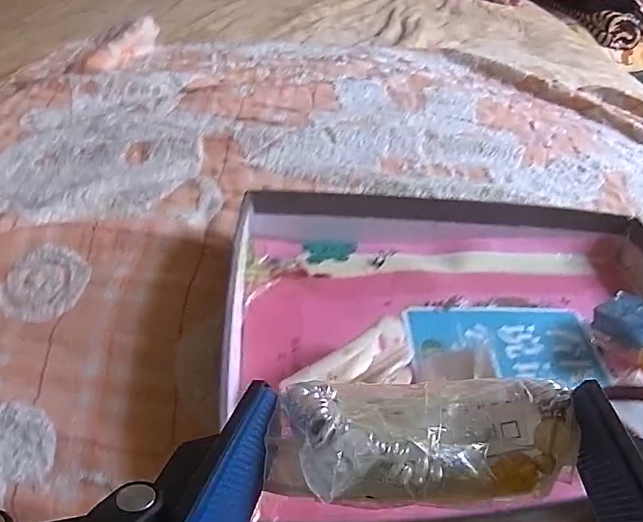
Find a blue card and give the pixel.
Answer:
(492, 346)

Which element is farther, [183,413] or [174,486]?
[183,413]

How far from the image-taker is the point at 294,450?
0.349 feet

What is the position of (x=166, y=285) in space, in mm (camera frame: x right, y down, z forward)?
(-97, 15, 327)

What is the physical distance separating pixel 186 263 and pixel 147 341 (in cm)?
6.8

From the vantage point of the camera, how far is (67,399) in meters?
0.253

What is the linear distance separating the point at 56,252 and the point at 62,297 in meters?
0.037

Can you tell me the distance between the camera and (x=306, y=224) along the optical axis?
367mm

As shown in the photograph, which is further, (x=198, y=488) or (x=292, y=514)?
(x=292, y=514)

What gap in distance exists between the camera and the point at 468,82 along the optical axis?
718 mm

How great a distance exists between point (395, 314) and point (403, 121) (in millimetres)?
315

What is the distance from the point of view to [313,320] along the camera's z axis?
312 millimetres

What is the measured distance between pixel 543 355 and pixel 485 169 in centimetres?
24.8

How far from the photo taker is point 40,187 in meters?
0.408

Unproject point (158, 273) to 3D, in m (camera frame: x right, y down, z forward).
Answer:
(-0.104, 0.008, 0.333)

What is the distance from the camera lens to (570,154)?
0.557 m

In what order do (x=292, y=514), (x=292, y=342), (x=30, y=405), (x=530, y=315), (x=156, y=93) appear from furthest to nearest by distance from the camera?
(x=156, y=93)
(x=530, y=315)
(x=292, y=342)
(x=30, y=405)
(x=292, y=514)

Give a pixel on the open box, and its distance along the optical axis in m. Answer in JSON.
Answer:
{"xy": [422, 205], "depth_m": 0.368}

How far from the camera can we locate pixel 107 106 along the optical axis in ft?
1.752

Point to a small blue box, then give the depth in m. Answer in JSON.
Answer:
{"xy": [633, 319], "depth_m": 0.284}
